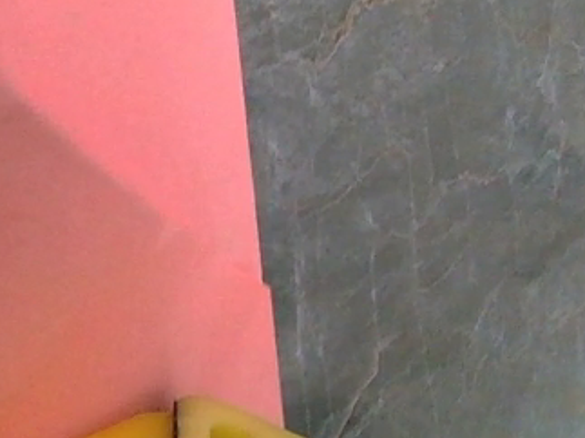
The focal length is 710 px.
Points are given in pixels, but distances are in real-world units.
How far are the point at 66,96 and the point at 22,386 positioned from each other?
0.106ft

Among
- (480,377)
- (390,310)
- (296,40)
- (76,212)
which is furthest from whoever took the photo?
(480,377)

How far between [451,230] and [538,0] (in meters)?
0.06

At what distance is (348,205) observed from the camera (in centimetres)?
12.2

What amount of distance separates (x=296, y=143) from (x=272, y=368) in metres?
0.04

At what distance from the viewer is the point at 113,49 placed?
7.8 cm

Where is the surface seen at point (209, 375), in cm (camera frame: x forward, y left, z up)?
(10.0, 1.2, -2.2)

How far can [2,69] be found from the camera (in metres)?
0.07

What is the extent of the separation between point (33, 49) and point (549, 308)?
0.572 feet

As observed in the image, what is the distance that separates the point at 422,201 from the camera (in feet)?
0.46

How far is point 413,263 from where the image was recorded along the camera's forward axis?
0.469 ft

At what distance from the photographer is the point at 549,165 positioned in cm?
19.1

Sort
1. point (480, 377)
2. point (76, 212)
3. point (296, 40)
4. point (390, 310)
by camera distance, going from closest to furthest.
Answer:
point (76, 212) → point (296, 40) → point (390, 310) → point (480, 377)

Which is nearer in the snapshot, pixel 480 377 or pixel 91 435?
pixel 91 435

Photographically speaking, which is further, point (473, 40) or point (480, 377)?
point (480, 377)

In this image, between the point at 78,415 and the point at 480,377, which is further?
the point at 480,377

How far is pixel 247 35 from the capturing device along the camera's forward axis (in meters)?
0.10

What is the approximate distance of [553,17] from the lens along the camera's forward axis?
0.18 meters

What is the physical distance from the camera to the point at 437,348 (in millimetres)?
158

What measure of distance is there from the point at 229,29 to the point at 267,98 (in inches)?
0.49

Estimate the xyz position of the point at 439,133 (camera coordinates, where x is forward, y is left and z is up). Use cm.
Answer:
(14.2, -2.8, 1.7)

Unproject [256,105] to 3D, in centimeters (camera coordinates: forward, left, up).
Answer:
(9.9, 0.5, 1.6)

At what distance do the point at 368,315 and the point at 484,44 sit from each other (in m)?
0.06
